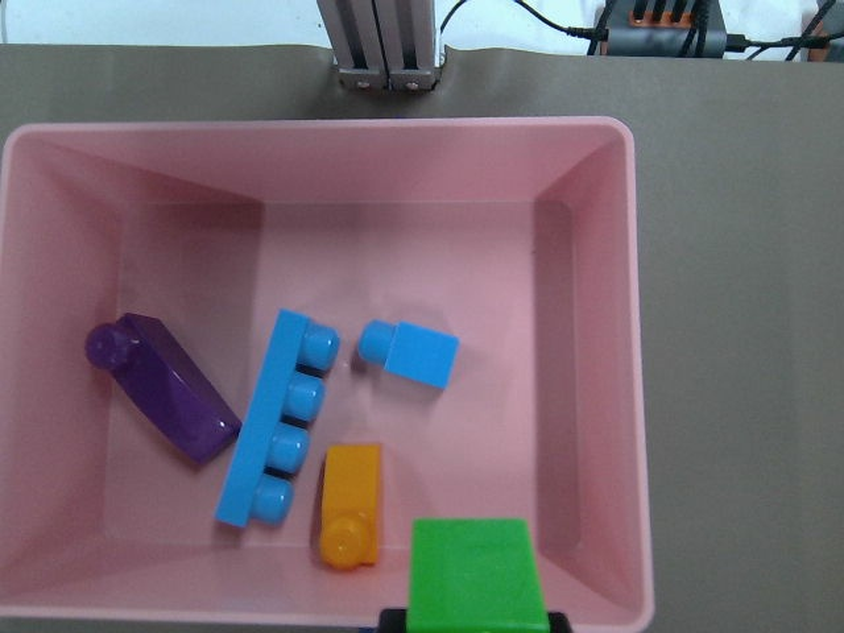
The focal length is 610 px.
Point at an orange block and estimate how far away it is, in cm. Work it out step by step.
Pixel: (352, 464)
Edges: (348, 569), (352, 445)
Size in the image = sqrt((352 - 348)**2 + (569 - 445)**2) = 124 px
Physical size ~ 7.0 cm
Depth = focal length * physical size / size in the image = 610 * 7.0 / 124 = 34.4 cm
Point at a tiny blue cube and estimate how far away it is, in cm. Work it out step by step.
Pixel: (414, 352)
Edges: (362, 337), (453, 363)
Size in the image = sqrt((453 - 362)**2 + (363 - 337)**2) = 95 px
Physical size ~ 5.8 cm
Depth = focal length * physical size / size in the image = 610 * 5.8 / 95 = 37.2 cm
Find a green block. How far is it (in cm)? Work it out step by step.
Pixel: (472, 566)
Edges: (410, 576), (537, 576)
Size in the image = 537 - 410 = 127 px
Physical size ~ 2.9 cm
Depth = focal length * physical size / size in the image = 610 * 2.9 / 127 = 13.9 cm
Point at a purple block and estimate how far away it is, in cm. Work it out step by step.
Pixel: (136, 348)
Edges: (106, 323), (229, 443)
Size in the image = sqrt((229 - 106)**2 + (443 - 323)**2) = 172 px
Physical size ~ 10.0 cm
Depth = focal length * physical size / size in the image = 610 * 10.0 / 172 = 35.5 cm
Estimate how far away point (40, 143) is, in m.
0.329
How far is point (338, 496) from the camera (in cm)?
34.9
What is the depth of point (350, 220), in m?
0.406
